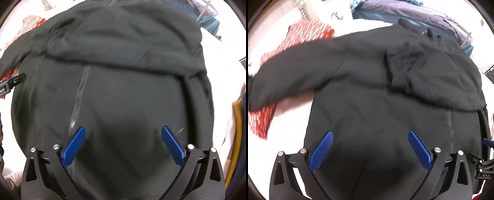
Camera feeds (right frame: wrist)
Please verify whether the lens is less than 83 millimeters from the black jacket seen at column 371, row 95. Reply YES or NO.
NO

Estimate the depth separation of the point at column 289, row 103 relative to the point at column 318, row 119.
26 millimeters

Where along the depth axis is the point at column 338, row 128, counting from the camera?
164 millimeters

